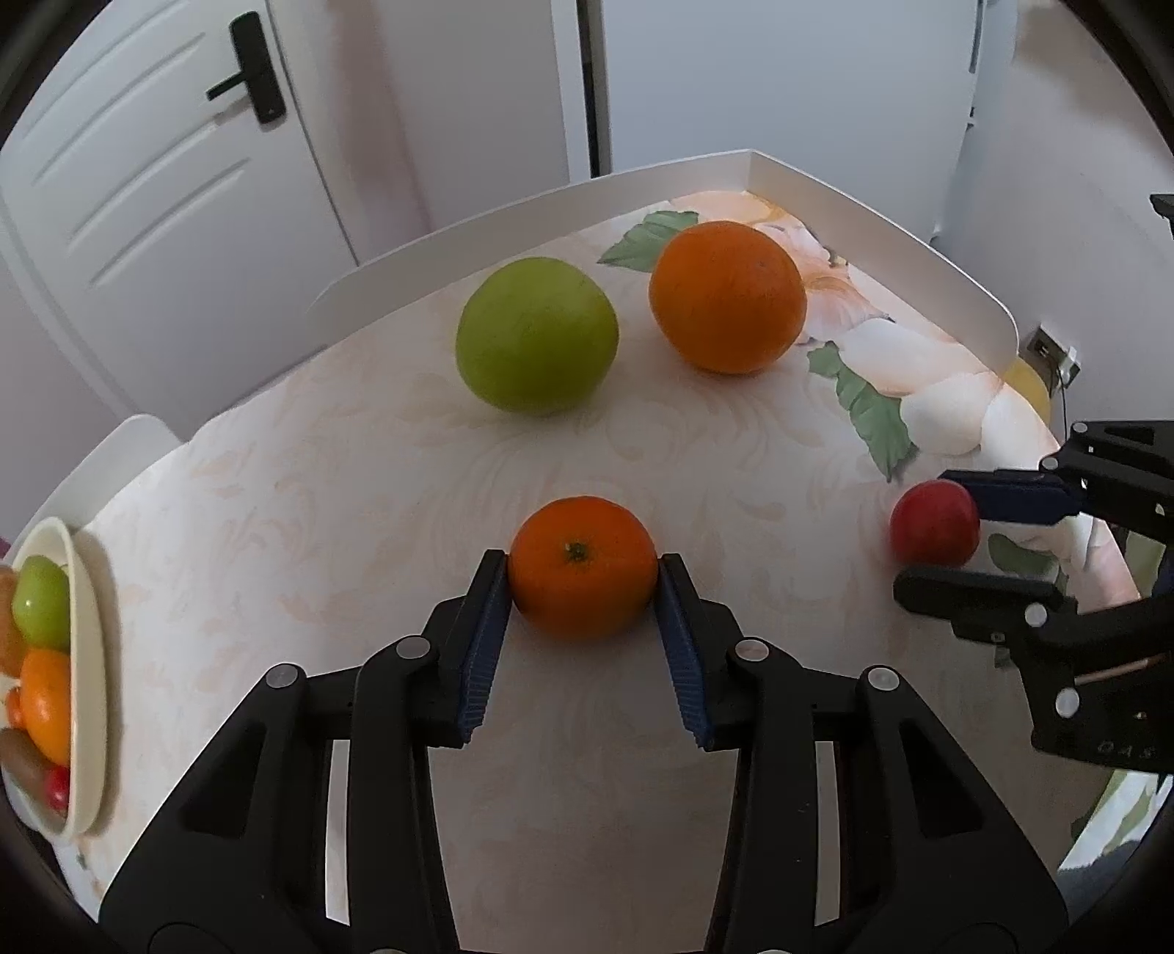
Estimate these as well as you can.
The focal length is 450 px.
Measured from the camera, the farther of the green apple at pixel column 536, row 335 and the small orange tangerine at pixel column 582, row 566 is the green apple.
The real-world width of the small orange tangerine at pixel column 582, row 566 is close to 36 mm.
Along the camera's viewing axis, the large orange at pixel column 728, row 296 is 136 mm out.
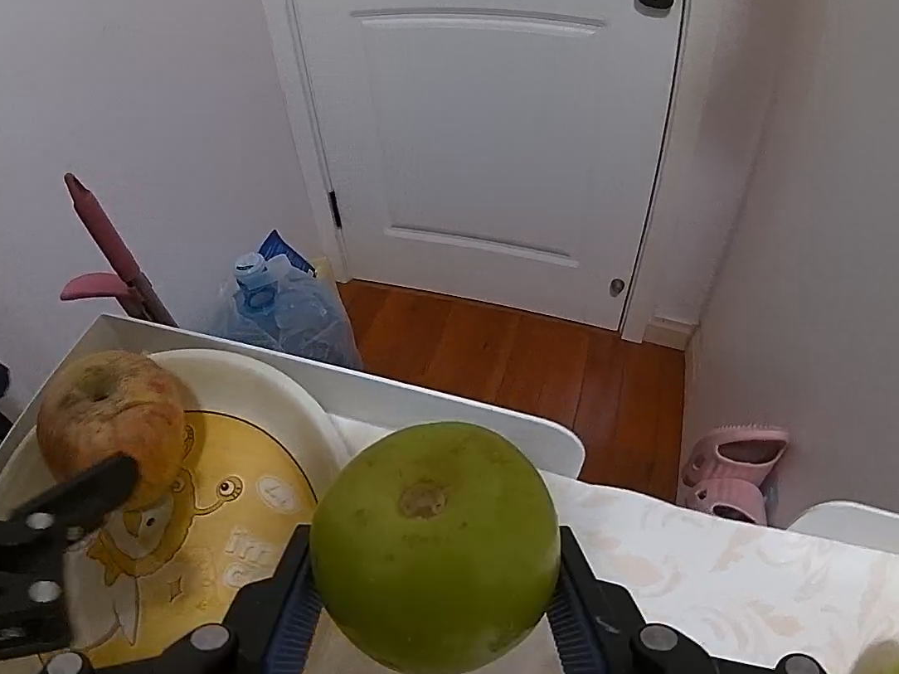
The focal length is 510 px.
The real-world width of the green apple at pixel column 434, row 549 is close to 45 mm.
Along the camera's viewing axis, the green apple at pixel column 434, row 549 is 78 mm out.
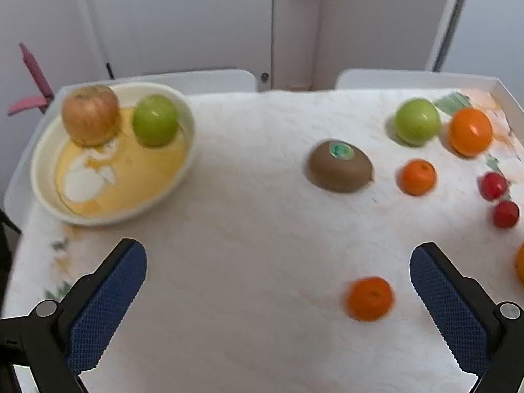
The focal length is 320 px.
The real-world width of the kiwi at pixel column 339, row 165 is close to 66 mm.
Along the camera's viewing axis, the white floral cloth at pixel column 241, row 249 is 259 mm out.
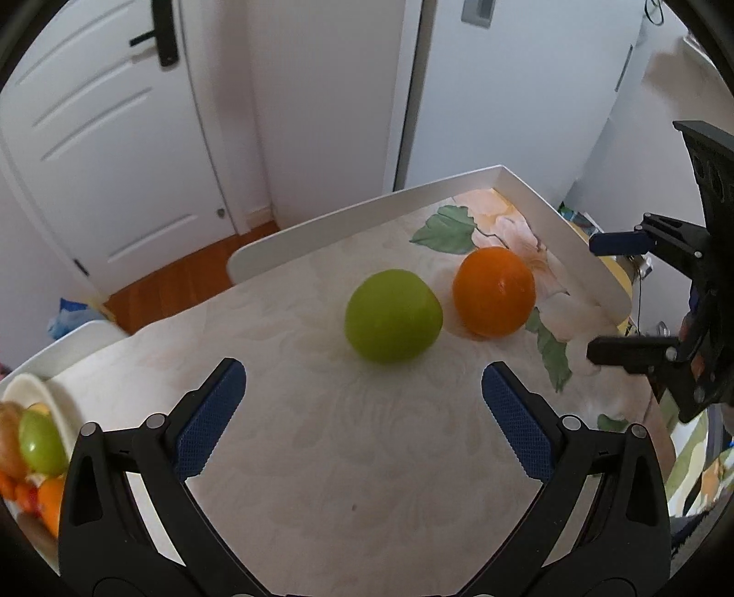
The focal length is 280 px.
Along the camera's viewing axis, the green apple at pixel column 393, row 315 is 141 mm out.
